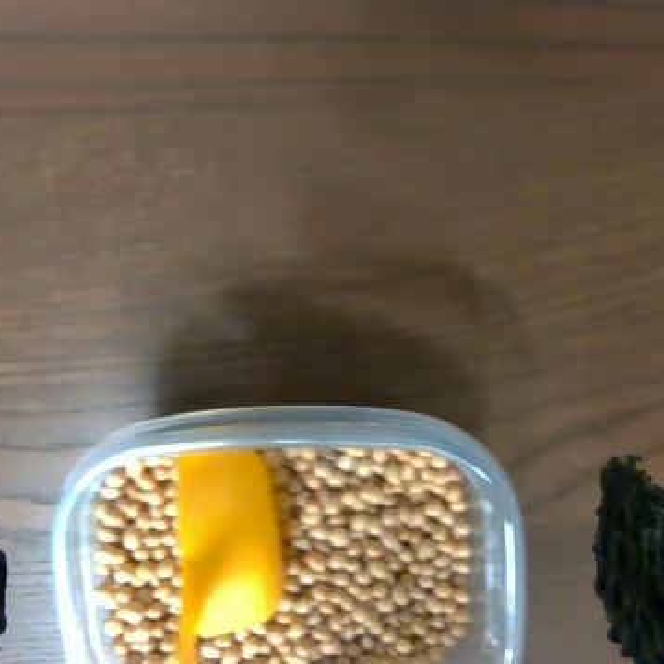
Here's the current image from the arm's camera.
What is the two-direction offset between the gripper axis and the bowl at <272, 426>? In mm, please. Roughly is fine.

Left: 2 mm / down: 42 mm

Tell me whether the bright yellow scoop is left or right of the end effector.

Left

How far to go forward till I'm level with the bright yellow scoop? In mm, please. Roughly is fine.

80 mm

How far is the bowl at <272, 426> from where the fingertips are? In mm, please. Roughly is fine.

106 mm

